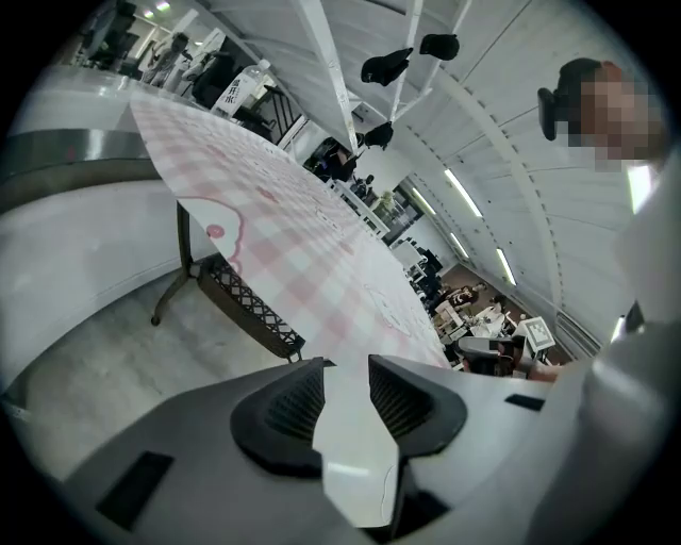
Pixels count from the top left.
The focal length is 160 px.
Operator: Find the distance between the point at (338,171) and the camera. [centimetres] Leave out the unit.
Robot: 113.3
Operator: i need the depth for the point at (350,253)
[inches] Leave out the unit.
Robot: 10.9
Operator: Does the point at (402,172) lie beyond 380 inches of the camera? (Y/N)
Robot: N.
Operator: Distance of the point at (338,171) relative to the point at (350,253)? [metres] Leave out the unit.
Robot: 1.151
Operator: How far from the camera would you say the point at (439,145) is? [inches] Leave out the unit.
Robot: 92.3
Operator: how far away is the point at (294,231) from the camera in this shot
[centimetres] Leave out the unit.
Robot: 17.6
